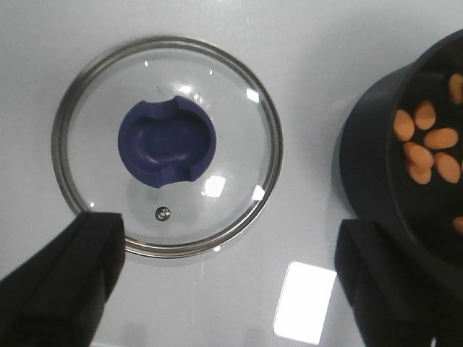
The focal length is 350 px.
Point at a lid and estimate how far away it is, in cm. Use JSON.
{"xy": [166, 139], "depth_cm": 23.0}
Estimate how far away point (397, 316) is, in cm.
6.7
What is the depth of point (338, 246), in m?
0.102
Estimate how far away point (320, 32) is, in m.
0.296
